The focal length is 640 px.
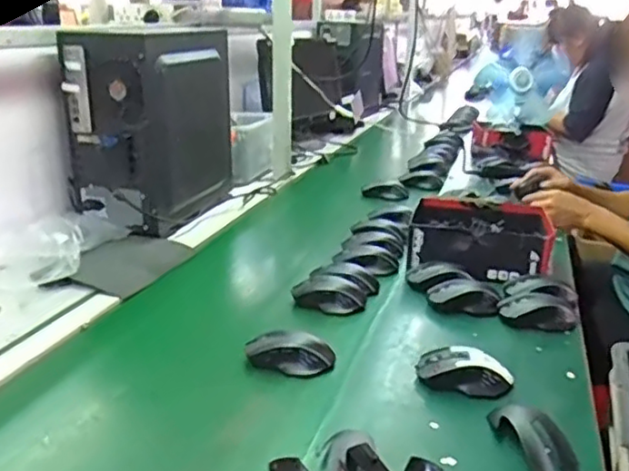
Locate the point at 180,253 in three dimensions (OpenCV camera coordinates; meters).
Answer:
(-0.254, 0.035, 1.228)

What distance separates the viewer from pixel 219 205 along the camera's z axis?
1488mm

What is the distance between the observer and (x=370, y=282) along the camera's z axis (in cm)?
107.2

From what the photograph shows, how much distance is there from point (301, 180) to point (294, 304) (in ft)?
2.736

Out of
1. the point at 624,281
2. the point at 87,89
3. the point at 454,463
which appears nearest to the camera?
the point at 454,463

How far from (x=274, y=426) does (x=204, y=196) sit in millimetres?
735

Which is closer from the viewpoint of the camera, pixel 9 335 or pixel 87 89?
pixel 9 335

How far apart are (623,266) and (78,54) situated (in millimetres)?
1184

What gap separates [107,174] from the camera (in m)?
1.238

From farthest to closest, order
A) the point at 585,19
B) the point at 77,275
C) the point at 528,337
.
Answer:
the point at 585,19 > the point at 77,275 > the point at 528,337

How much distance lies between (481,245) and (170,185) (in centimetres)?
61.1

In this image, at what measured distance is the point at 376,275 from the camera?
3.685 feet

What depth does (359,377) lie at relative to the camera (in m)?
0.834

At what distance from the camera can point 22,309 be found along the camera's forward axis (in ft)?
3.213

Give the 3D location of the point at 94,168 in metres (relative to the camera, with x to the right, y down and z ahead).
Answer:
(-0.420, -0.129, 1.240)

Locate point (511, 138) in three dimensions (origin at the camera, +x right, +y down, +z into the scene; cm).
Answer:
(65.3, -32.3, 210.8)

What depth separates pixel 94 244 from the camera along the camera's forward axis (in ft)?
3.838

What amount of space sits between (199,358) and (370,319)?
269mm

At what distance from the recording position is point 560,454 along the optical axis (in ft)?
2.145

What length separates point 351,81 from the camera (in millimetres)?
2416

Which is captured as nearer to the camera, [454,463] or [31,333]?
[454,463]

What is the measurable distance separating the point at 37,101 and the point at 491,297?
0.876 meters

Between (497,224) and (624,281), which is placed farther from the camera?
(624,281)
